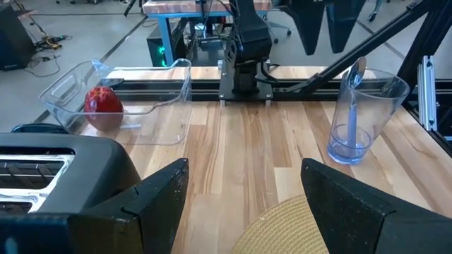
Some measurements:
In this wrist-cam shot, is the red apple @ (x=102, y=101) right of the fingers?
No.
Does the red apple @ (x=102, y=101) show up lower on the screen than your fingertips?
No.
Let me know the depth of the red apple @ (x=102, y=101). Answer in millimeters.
441 mm.
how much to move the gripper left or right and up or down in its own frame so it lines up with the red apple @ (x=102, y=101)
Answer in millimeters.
Left 253 mm, then down 45 mm.
